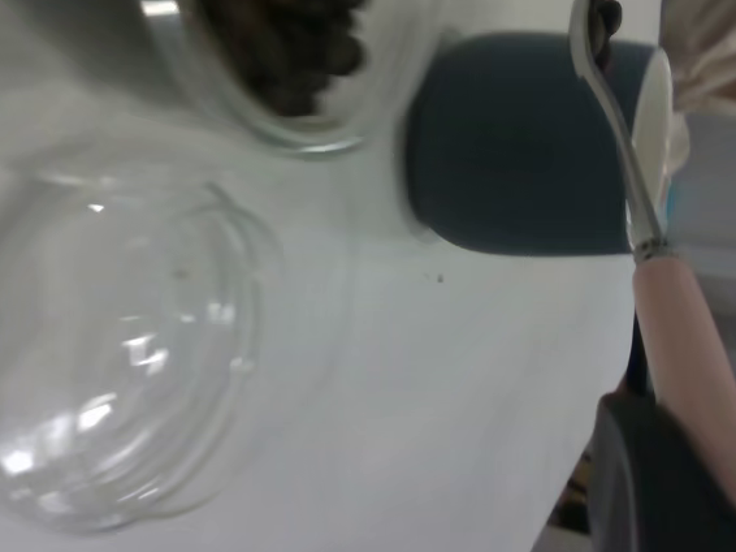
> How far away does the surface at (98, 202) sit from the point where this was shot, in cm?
Roughly 18.8 centimeters from the viewpoint.
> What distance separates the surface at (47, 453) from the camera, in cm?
It's about 18.4 centimeters away.
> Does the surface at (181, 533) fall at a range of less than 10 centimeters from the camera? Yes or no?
no
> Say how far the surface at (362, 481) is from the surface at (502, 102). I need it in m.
Approximately 0.159 meters.
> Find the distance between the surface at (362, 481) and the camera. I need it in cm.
I'd estimate 32.4 centimeters.
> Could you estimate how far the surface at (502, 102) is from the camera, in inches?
Approximately 11.2 inches.
